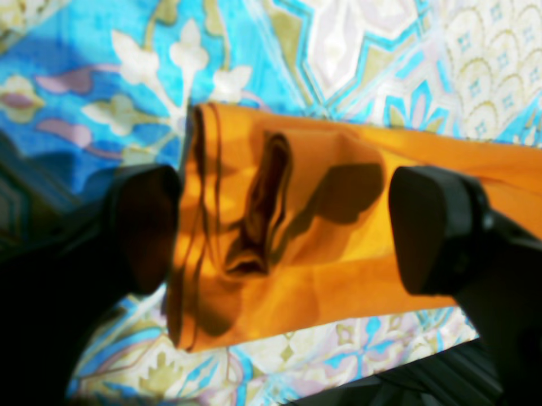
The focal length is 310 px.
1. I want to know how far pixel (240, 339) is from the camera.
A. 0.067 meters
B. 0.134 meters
B.
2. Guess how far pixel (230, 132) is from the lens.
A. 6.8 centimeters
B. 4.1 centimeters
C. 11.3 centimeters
C.
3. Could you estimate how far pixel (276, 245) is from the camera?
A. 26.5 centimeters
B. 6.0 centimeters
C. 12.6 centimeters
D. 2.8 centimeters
C.
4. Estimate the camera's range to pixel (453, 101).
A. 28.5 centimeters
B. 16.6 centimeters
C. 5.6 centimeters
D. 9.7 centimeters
B.
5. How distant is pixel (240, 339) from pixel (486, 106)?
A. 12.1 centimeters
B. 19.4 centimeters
B.
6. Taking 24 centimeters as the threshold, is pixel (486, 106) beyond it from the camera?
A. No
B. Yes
A.
